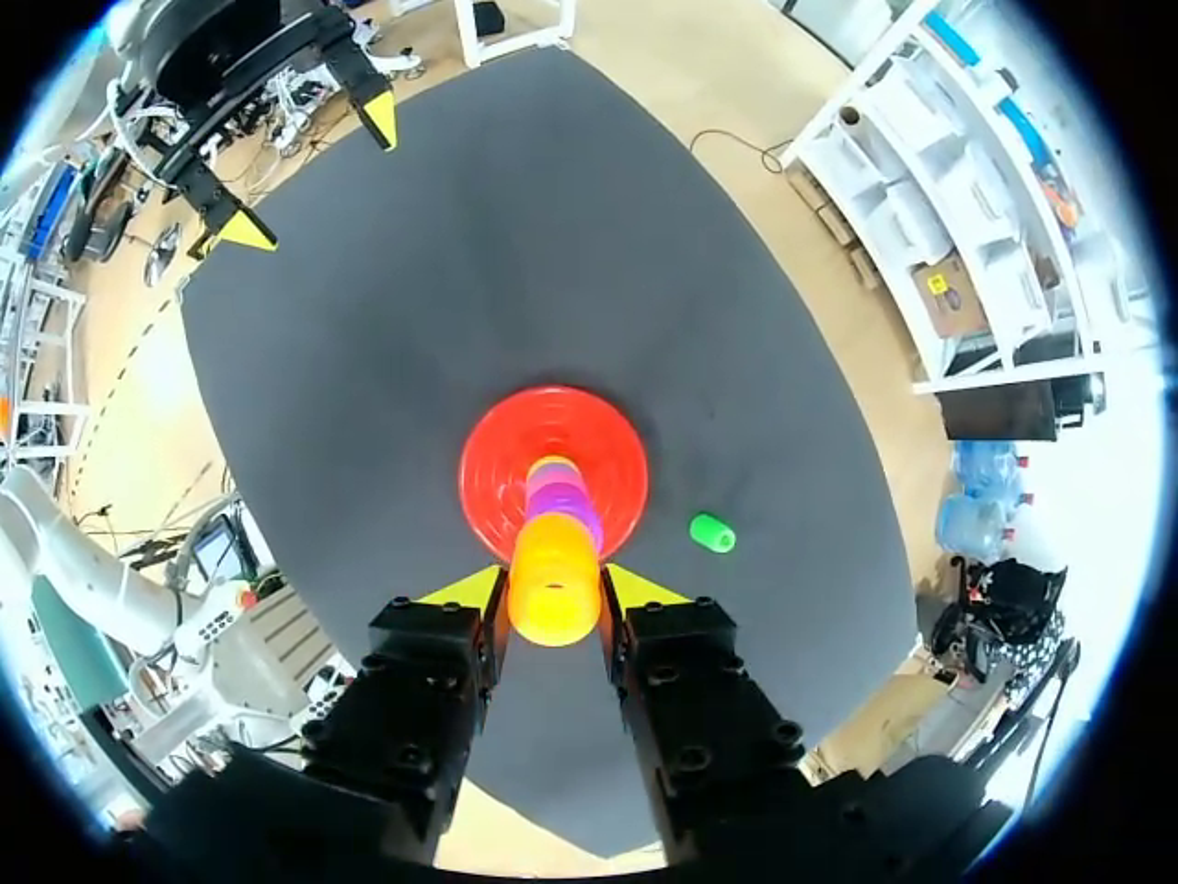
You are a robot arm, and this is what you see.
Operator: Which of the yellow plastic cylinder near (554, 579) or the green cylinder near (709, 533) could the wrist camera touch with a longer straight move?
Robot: the green cylinder
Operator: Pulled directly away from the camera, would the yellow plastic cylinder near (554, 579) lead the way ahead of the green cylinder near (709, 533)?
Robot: no
